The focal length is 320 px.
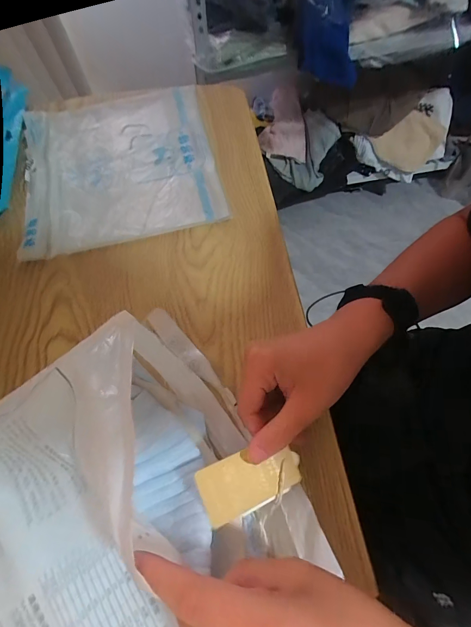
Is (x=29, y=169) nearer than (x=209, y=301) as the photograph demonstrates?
No

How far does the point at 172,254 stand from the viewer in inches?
15.63

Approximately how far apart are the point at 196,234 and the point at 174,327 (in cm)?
13.3

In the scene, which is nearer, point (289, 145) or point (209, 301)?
point (209, 301)

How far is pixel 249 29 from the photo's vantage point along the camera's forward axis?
2.376 ft

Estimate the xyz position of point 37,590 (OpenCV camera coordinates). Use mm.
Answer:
(-135, 189, 218)

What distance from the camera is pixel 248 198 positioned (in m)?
0.426

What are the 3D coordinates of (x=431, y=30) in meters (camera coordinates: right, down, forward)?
(0.468, -0.676, 0.763)

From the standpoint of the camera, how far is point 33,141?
0.472m

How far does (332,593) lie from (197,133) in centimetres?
52.9

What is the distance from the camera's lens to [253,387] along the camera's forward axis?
24.0 cm

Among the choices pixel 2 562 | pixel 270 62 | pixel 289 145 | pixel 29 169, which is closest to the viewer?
pixel 2 562

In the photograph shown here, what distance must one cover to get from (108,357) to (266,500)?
15.9cm

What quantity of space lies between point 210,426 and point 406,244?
1.229m

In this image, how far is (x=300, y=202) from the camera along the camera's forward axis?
4.072ft

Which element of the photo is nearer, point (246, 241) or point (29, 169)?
point (246, 241)

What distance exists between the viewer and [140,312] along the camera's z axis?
0.361m

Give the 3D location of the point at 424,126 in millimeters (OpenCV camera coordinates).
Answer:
(641, -635, 1084)

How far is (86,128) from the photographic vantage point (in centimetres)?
49.4

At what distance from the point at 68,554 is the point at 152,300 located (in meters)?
0.237

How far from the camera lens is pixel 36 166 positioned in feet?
1.480

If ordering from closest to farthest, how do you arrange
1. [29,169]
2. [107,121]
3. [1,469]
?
1. [1,469]
2. [29,169]
3. [107,121]

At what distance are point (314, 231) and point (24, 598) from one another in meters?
1.233
